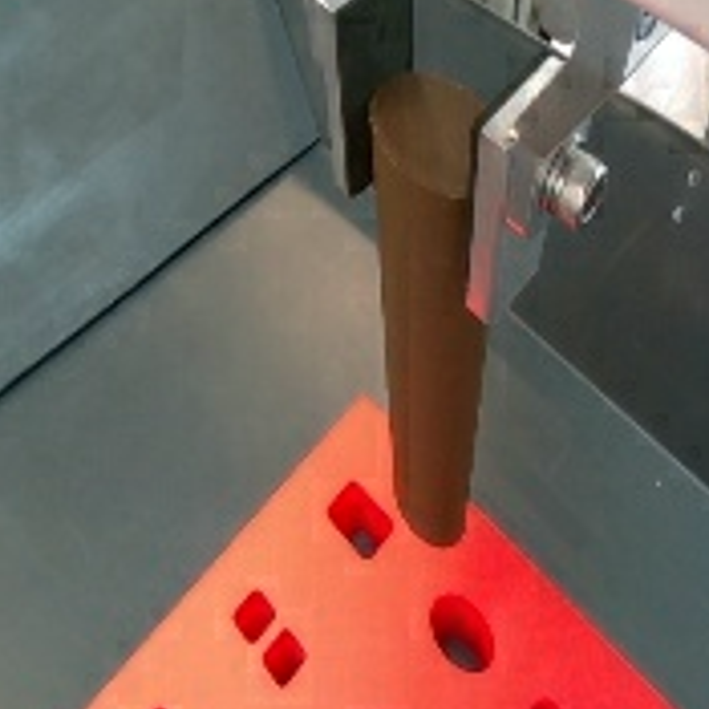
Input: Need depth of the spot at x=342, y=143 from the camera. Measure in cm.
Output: 14.5
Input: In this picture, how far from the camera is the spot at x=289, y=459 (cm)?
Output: 44.2
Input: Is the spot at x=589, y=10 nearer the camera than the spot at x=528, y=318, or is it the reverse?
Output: spot at x=589, y=10
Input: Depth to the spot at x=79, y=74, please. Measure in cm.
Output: 51.2
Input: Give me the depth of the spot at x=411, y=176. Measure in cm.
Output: 13.1
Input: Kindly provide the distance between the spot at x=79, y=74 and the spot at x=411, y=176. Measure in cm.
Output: 46.6
